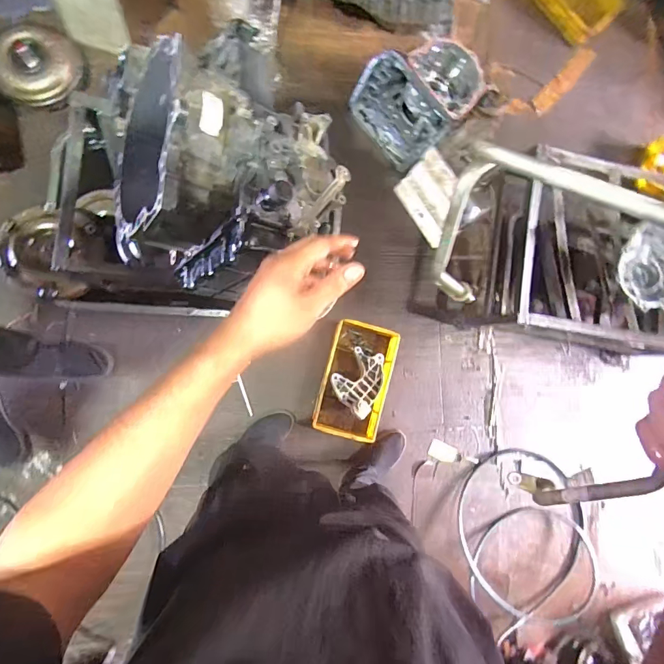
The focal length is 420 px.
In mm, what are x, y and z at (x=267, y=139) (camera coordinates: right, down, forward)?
(-113, -339, 736)

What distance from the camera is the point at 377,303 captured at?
1400mm

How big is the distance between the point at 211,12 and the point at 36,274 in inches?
38.20

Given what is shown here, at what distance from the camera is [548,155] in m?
1.17

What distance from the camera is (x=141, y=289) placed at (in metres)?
1.15

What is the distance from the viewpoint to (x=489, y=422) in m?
1.36

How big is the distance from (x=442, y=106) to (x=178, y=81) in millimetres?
876

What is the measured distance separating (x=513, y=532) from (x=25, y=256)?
5.336 ft

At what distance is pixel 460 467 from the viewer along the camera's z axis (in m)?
1.34

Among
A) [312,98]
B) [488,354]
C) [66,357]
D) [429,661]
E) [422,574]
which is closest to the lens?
[429,661]

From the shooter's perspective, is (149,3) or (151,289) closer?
(151,289)

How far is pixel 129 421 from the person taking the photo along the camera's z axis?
328 millimetres

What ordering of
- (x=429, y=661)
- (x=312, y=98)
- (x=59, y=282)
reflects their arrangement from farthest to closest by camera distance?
(x=312, y=98) > (x=59, y=282) > (x=429, y=661)

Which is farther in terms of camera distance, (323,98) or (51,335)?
(323,98)

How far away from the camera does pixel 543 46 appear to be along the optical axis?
162.1cm

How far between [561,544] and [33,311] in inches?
69.65

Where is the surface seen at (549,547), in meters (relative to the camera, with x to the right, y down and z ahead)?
(0.688, 0.681, 1.324)

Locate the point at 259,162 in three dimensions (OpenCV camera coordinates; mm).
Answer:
(-120, -282, 696)

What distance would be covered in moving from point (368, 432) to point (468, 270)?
0.65 m

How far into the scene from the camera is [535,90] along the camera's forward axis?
5.572ft

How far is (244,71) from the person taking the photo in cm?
80.2

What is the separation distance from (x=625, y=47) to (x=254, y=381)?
1823 millimetres

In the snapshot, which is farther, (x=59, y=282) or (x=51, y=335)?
(x=51, y=335)
